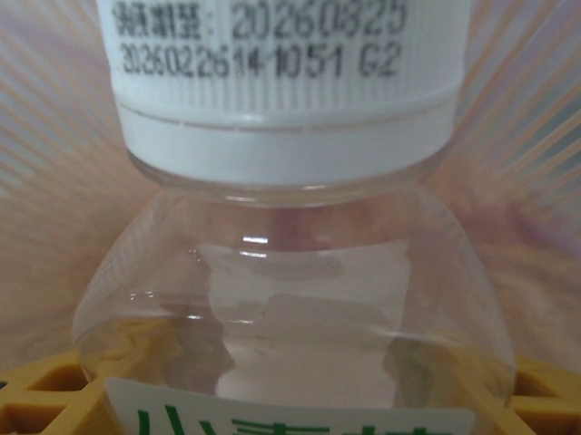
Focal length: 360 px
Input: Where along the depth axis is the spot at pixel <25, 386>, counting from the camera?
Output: Around 6.3 cm.
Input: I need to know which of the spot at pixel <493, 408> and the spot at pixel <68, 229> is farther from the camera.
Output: Looks like the spot at pixel <68, 229>.
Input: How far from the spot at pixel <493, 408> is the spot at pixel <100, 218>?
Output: They're about 16.8 cm apart.
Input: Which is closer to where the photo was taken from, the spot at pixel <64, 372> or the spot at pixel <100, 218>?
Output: The spot at pixel <64, 372>, by the look of it.
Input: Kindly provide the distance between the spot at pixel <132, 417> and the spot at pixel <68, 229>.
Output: About 13.1 cm apart.
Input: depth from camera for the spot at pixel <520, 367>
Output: About 6.9 cm.
